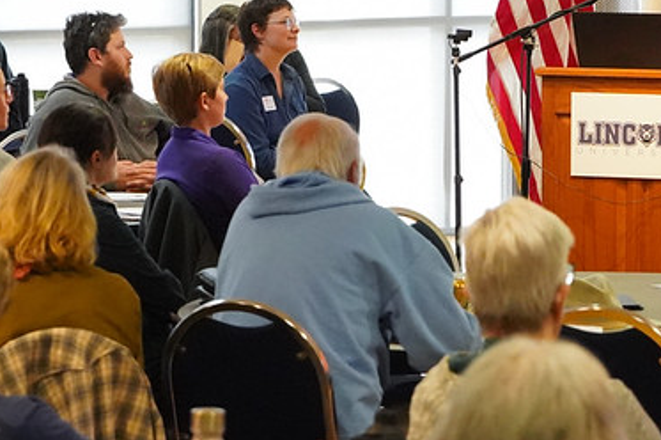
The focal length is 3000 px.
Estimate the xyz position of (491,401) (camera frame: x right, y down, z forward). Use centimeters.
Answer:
(15, 17, 285)

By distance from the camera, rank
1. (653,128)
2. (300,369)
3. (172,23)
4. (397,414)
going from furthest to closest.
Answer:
(172,23)
(653,128)
(300,369)
(397,414)

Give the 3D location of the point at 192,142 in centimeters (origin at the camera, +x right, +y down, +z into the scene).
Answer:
(-45, -25, 967)

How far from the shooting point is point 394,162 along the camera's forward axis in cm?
1972

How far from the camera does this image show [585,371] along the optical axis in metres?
2.89

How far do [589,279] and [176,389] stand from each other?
1206mm

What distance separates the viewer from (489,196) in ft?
65.2

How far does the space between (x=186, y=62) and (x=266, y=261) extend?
283cm

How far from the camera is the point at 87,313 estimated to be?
6.52 m

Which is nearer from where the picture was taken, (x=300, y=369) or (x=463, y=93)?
(x=300, y=369)

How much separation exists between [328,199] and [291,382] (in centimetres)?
94

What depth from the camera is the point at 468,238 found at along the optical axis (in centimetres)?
520

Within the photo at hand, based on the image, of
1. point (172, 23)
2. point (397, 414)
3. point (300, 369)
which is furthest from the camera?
point (172, 23)

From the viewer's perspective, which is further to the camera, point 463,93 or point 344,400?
point 463,93

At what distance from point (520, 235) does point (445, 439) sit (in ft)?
7.21

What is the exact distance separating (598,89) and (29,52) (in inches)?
272

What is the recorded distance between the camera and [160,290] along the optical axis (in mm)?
8030

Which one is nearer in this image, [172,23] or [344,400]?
[344,400]

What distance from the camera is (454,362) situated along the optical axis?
4.74 metres

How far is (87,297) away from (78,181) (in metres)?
0.26

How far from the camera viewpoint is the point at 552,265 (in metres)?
5.07

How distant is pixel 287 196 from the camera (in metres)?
7.18

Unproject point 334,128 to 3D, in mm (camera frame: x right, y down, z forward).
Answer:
(9, -223, 7343)
